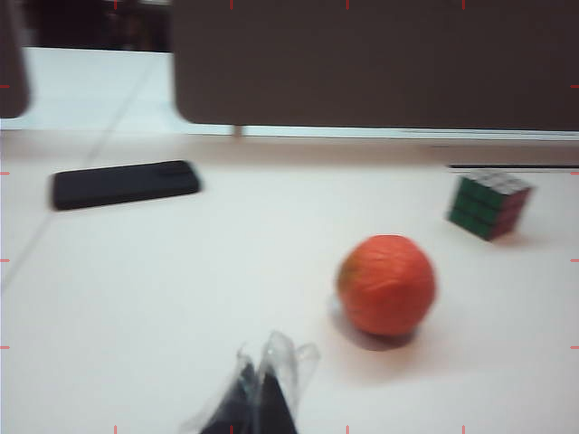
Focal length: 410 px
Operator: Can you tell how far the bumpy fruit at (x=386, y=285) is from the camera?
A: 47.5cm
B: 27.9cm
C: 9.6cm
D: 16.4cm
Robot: B: 27.9cm
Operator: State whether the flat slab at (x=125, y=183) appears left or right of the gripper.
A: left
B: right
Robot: A: left
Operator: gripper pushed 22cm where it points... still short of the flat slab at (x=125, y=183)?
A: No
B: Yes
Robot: B: Yes
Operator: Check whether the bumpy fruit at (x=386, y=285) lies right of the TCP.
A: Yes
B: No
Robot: A: Yes
